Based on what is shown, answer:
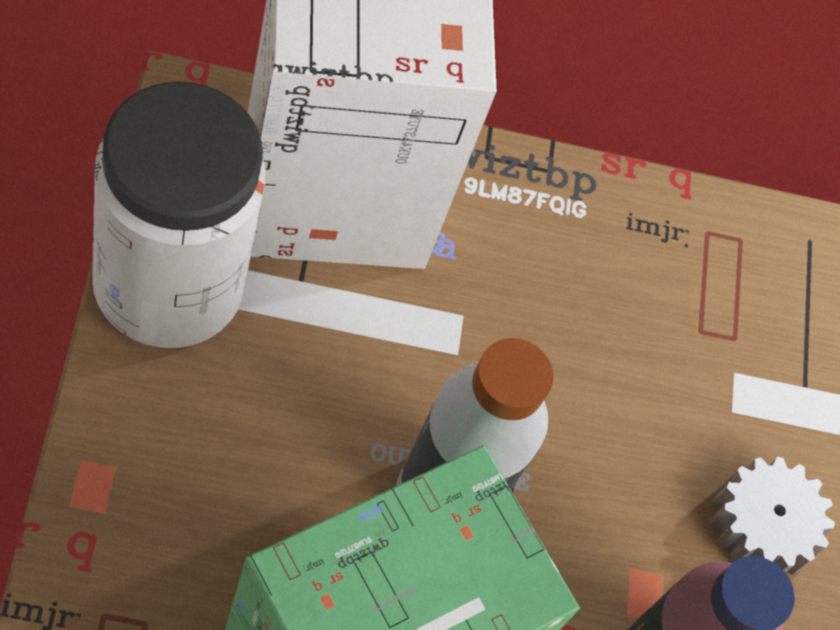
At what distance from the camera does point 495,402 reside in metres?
0.653

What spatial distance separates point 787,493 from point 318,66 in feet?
0.994

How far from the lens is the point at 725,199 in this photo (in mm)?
885

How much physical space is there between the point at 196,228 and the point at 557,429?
0.217m

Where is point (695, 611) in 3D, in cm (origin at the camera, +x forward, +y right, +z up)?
(67.7, 11.1, -11.9)

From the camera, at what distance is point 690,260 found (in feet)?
2.834

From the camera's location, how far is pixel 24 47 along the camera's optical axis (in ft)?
5.402

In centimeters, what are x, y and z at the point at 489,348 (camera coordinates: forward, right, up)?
(66.1, 2.7, -1.3)

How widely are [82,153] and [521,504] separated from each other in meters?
0.932

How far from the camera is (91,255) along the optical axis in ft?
5.123

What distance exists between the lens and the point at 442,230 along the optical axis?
0.844 metres

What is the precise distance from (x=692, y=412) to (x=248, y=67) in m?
0.959

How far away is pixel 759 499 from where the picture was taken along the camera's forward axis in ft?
2.578

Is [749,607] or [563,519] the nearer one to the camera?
[749,607]

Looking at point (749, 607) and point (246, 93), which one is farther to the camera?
point (246, 93)

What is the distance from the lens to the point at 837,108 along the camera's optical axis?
5.903ft

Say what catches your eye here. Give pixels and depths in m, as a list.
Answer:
- jar (175, 213): 0.677 m

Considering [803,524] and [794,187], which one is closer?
[803,524]
